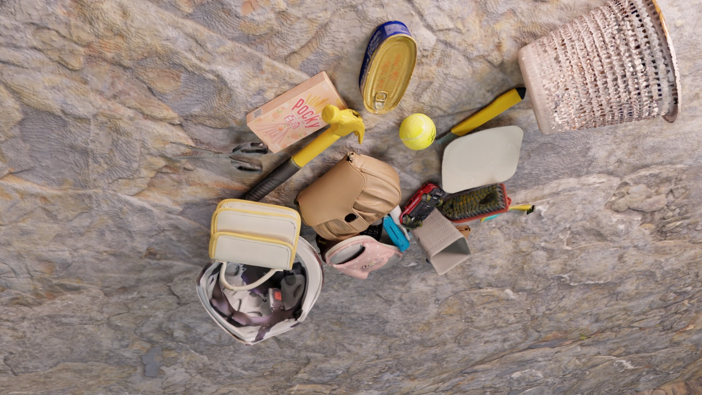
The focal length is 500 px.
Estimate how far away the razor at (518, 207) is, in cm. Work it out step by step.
Opposite edges: (481, 218), (534, 209)
True size parallel to the image plane: about 12.7 cm
Apparent size = sqrt((534 - 481)^2 + (218 - 209)^2) = 54 px
Depth = focal length * true size / apparent size = 500 * 12.7 / 54 = 117.6 cm
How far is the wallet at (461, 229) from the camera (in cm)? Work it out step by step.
Opposite edges: (426, 259), (471, 230)
True size parallel to the image plane: about 13.1 cm
Apparent size = sqrt((471 - 426)^2 + (259 - 230)^2) = 54 px
Depth = focal length * true size / apparent size = 500 * 13.1 / 54 = 121.3 cm
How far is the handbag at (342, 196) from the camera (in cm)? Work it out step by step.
Opposite edges: (312, 228), (390, 165)
True size parallel to the image plane: about 19.5 cm
Apparent size = sqrt((390 - 312)^2 + (228 - 165)^2) = 100 px
Depth = focal length * true size / apparent size = 500 * 19.5 / 100 = 97.5 cm
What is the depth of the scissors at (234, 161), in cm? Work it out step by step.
Opposite edges: (171, 143), (264, 144)
True size parallel to the image plane: about 16.4 cm
Apparent size = sqrt((264 - 171)^2 + (144 - 143)^2) = 93 px
Depth = focal length * true size / apparent size = 500 * 16.4 / 93 = 88.2 cm
